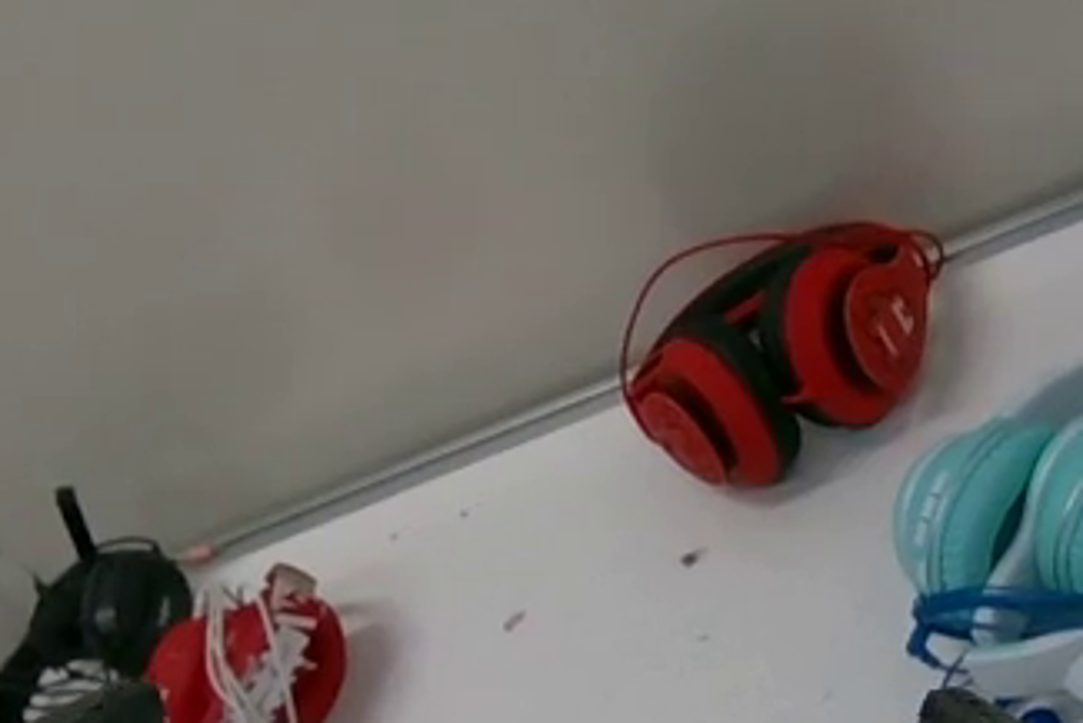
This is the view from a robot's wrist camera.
Operator: Suppose you trimmed away the right half of the picture. Would most of the red headphones remain? Answer in JSON.
Robot: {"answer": "no"}
Operator: Should someone behind the camera, looking the same way, grab the red headphones with their right or left hand if they want to reach across their body? Answer in JSON.
Robot: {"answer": "left"}
